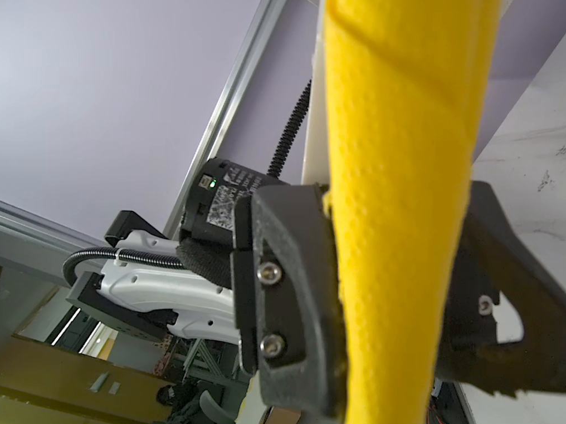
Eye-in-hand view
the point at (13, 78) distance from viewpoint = 26.3 inches
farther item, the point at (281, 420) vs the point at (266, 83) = the point at (281, 420)
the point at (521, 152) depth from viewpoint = 19.2 inches
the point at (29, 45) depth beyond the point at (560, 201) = 10.3 inches
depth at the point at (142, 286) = 14.6 inches
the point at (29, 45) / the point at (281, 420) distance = 29.2 inches
